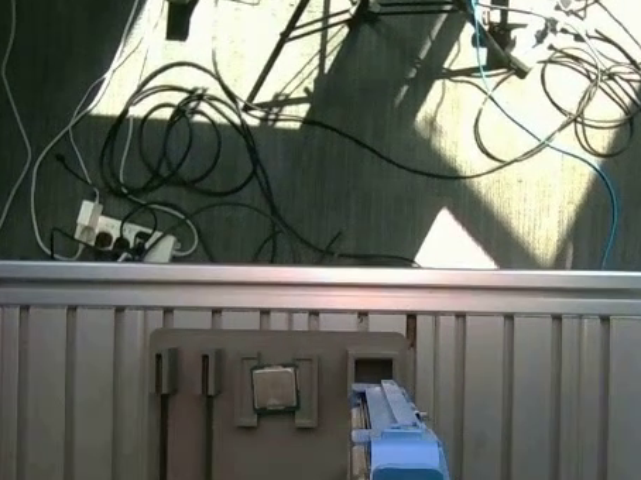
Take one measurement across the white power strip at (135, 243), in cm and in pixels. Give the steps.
Real size ≈ 22.3 cm
Edges: (78, 218), (171, 259)
Size in the image = sqrt((171 - 78)^2 + (259 - 218)^2) = 102 px
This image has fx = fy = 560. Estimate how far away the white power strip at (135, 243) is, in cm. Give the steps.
Depth = focal length * real size / size in the image = 560 * 22.3 / 102 = 122.4 cm
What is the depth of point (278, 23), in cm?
129.0
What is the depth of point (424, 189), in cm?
129.0
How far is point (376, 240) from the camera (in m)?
1.286
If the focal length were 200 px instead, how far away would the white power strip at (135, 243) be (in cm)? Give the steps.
Depth = focal length * real size / size in the image = 200 * 22.3 / 102 = 43.7 cm
